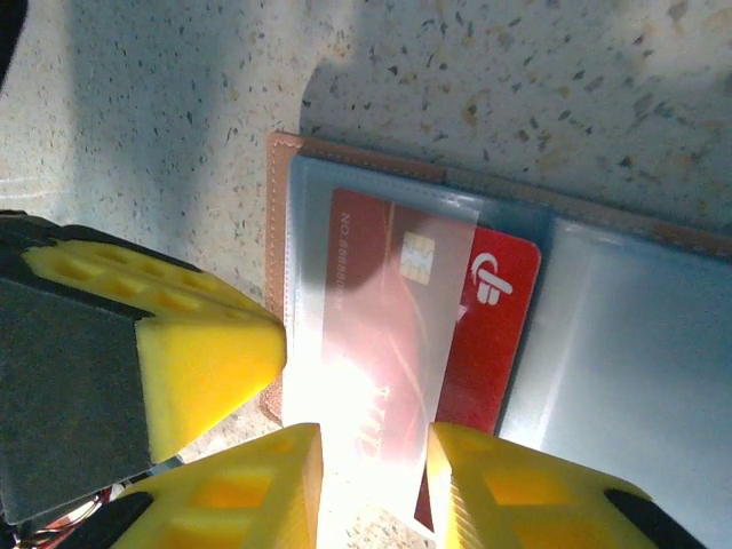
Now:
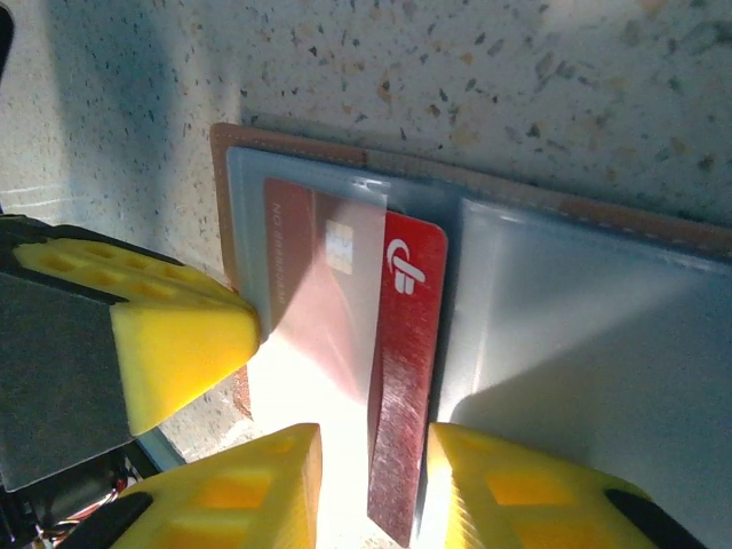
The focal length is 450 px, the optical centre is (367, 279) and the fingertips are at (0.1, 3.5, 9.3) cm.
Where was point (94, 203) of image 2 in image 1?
[104, 200]
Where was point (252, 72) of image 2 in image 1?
[318, 84]
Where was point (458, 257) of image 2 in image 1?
[544, 272]
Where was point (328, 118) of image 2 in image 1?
[403, 134]
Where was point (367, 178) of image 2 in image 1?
[457, 195]
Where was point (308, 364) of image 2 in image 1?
[363, 370]
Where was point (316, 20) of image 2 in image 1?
[399, 41]
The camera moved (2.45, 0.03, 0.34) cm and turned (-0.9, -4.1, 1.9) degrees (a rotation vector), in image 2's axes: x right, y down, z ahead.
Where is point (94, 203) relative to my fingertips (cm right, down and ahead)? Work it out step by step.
Match in image 1: (104, 200)
Lens distortion: small
Corrected for the turn = (104, 200) rotated by (0.9, 4.1, -1.9) degrees = (142, 204)
Parallax in x = 142 - 94 = 48 px
Pixels from centre = 142 - 367 = -225 px
Depth = (focal length × move right - pixels from centre × move ahead) / parallax = (450 × 2.45 - (-225) × 0.34) / 48 = (1102.5 - (-76.5)) / 48 = 1179 / 48 = 24.6 cm
Right of the camera ≈ -15.1 cm
Down from the camera ≈ -4.2 cm
From the fingertips = (right, down, depth) - fingertips = (-15.1, -4.2, 24.6) - (0.1, 3.5, 9.3) = (-15.2, -7.7, 15.3) cm
Between the fingers? no
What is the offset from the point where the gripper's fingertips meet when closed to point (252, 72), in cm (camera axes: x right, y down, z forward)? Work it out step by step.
Match in image 1: (318, 84)
Lens distortion: small
Corrected for the turn = (318, 84) rotated by (0.9, 4.1, -1.9) degrees = (344, 78)
Parallax in x = 344 - 252 = 92 px
Pixels from centre = 344 - 367 = -23 px
Depth = (focal length × move right - pixels from centre × move ahead) / parallax = (450 × 2.45 - (-23) × 0.34) / 92 = (1102.5 - (-7.82)) / 92 = 1110.32 / 92 = 12.1 cm
Right of the camera = (x - centre x) × depth / focal length = (252 - 367) × 12.1 / 450 = -3.1 cm
Down from the camera = (y - centre y) × depth / focal length = (72 - 279) × 12.1 / 450 = -5.6 cm
From the fingertips = (right, down, depth) - fingertips = (-3.1, -5.6, 12.1) - (0.1, 3.5, 9.3) = (-3.2, -9.1, 2.8) cm
Between the fingers? no
